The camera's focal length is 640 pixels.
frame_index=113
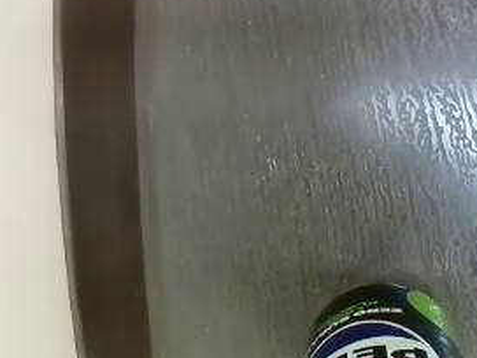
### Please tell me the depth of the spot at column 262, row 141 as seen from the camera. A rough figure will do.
0.21 metres

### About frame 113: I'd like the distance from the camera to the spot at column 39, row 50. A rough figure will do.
0.22 metres

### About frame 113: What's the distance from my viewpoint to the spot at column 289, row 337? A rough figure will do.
0.22 metres

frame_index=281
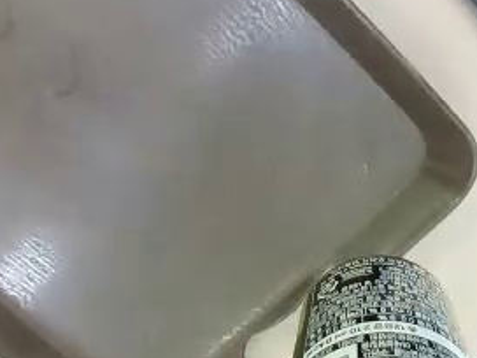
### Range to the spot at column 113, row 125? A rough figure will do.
0.34 metres

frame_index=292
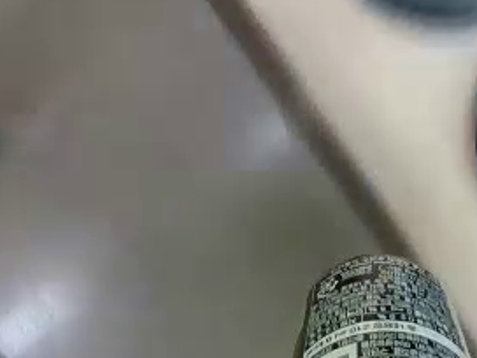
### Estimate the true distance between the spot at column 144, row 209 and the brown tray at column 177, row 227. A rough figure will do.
0.02 metres

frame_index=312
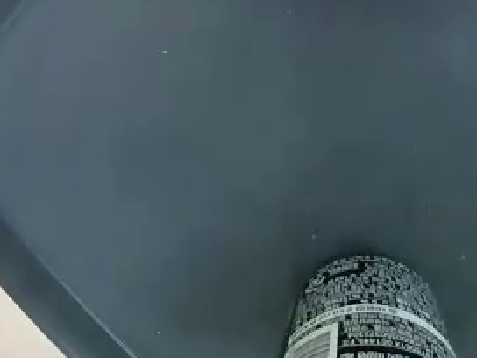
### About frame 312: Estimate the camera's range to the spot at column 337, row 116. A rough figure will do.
0.20 metres

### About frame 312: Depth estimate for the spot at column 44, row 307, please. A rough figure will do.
0.23 metres

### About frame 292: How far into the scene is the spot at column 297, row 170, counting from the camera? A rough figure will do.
0.34 metres

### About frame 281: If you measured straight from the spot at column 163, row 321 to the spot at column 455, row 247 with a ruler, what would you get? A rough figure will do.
0.18 metres

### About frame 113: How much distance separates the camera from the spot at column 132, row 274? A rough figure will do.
0.22 metres

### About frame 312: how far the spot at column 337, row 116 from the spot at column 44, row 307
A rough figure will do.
0.13 metres

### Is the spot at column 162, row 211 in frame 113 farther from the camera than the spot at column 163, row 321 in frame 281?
No

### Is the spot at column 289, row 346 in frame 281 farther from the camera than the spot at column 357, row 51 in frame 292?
Yes

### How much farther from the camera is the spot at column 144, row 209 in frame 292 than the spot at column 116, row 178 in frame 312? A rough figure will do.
0.13 metres

